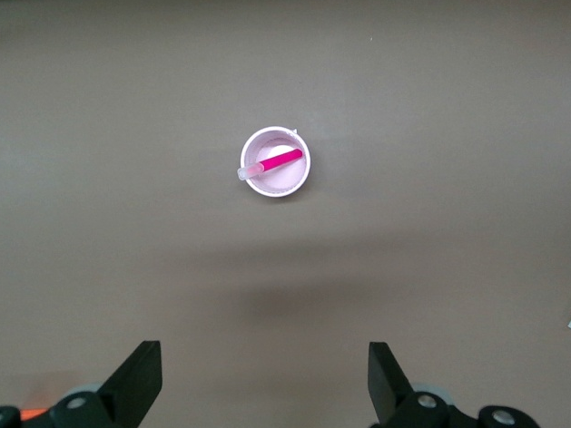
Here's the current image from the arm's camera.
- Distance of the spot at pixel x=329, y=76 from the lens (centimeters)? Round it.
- About 53 cm.
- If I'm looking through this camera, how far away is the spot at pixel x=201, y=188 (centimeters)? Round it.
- About 56 cm.
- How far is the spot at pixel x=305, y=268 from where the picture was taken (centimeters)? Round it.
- About 56 cm.
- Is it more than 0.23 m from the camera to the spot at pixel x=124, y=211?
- Yes.
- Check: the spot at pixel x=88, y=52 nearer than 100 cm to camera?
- Yes.
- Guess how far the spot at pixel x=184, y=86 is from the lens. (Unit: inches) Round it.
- About 21 in.
